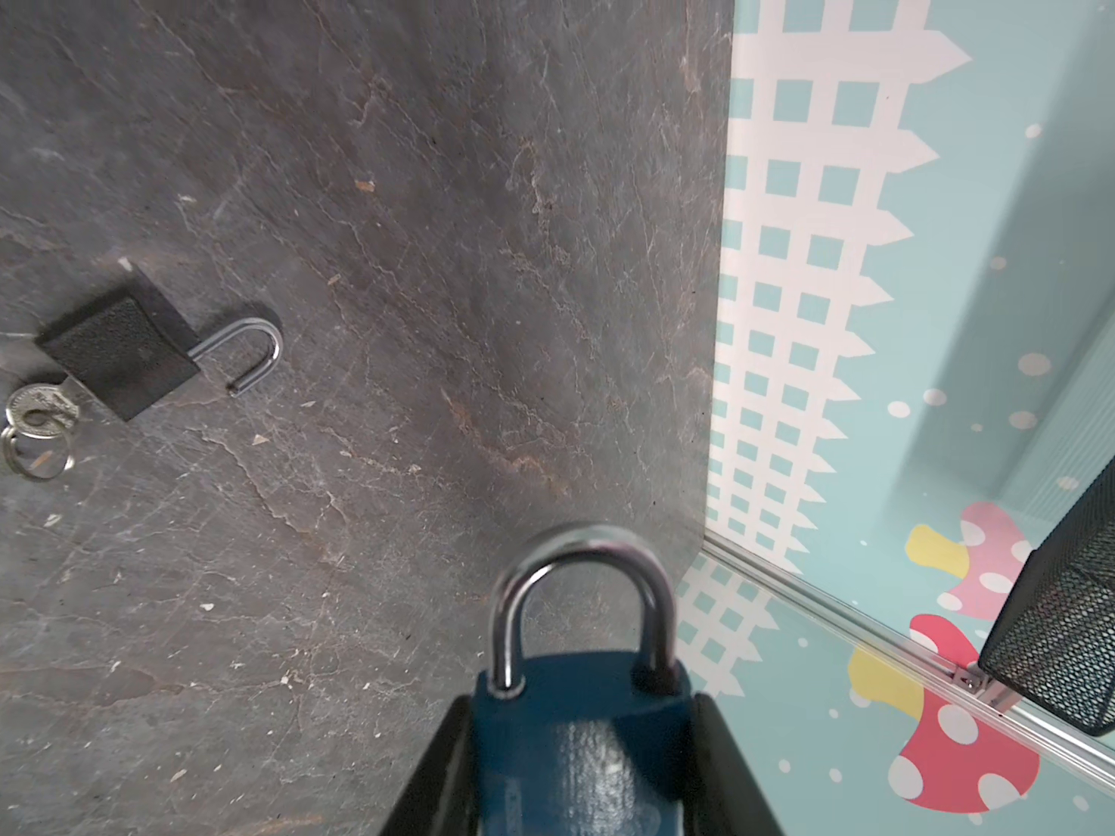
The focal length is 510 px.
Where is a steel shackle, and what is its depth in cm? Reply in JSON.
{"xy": [607, 543], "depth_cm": 7.8}
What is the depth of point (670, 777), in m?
0.075
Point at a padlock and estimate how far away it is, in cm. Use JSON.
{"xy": [582, 720], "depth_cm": 7.8}
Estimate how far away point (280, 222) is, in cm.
19.6
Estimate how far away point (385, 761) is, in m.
0.377
